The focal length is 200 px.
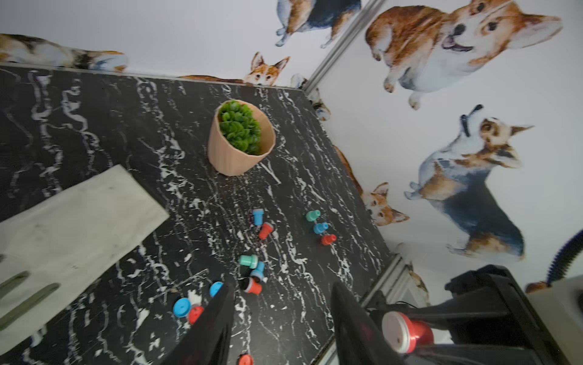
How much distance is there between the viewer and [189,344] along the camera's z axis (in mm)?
60

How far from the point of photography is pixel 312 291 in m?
0.50

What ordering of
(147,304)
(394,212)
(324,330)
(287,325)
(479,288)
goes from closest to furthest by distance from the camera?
1. (479,288)
2. (147,304)
3. (287,325)
4. (324,330)
5. (394,212)

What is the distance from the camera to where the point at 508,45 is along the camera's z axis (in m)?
0.48

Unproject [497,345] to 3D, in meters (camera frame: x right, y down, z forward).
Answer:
(0.168, 0.123, 0.160)

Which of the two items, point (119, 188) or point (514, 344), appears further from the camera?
point (119, 188)

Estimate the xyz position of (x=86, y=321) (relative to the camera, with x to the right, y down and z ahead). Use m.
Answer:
(-0.276, 0.187, 0.282)

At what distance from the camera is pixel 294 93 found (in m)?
0.83

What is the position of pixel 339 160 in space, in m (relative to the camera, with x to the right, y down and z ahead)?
(0.214, -0.064, 0.799)

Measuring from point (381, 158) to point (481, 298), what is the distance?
627 millimetres

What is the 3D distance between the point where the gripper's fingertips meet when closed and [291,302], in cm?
41.8

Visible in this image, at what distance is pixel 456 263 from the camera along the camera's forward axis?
63.6cm

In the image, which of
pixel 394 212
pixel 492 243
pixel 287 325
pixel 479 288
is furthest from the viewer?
pixel 394 212

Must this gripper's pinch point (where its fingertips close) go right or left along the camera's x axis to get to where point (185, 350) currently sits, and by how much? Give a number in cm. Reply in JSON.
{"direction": "left", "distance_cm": 2.9}

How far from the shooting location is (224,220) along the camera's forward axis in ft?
1.48

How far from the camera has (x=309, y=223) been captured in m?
0.58

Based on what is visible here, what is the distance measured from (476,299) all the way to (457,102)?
1.908 feet

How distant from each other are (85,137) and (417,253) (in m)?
0.96

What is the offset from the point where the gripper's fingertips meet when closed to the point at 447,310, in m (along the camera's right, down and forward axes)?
(0.136, 0.053, 0.075)

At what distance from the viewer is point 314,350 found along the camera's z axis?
0.44 meters

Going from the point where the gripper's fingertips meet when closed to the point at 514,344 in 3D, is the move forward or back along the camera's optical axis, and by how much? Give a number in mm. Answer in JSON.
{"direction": "forward", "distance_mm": 61}

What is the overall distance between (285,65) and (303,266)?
634 mm

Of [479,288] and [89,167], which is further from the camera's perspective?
[89,167]

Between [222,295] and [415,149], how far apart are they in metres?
0.74

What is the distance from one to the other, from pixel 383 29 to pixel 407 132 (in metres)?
0.32

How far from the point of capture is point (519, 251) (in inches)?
20.75

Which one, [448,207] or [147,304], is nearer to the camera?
[147,304]
